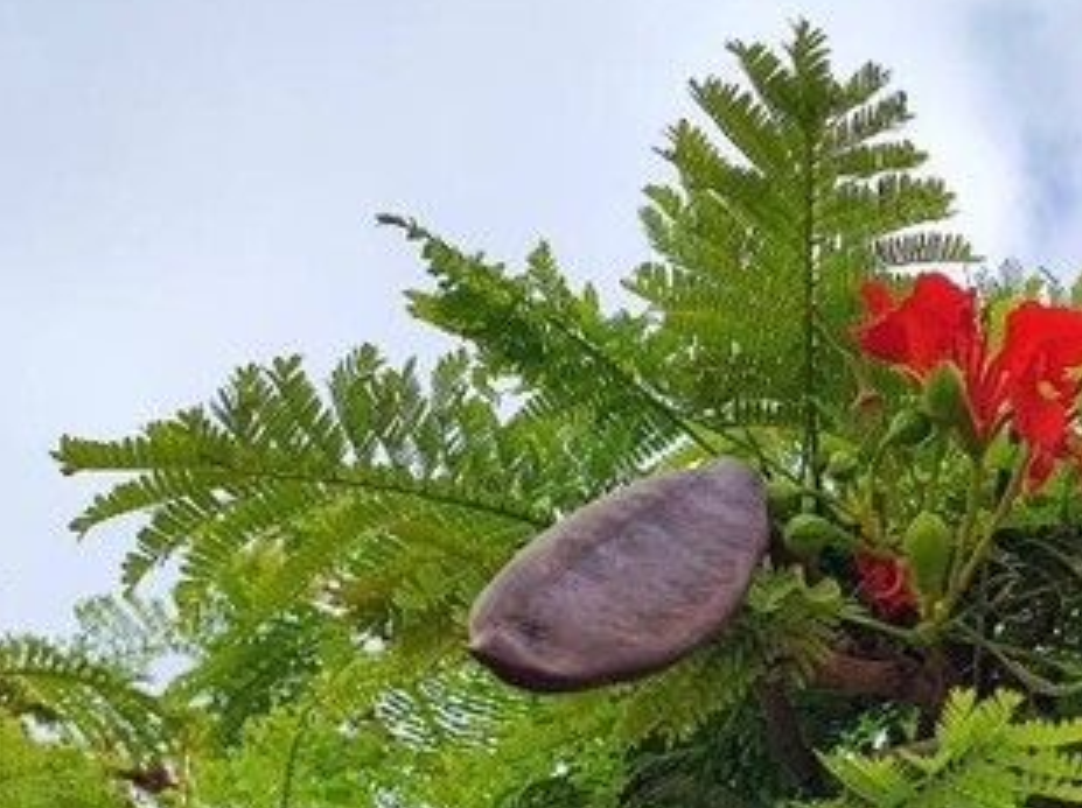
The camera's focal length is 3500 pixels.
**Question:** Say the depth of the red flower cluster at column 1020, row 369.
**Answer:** 142.6 cm

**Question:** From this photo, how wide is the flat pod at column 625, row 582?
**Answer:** 6.3 cm

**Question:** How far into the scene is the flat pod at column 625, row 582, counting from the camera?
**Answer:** 127.2 cm

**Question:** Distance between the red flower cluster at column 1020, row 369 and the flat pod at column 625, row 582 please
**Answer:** 23.2 cm

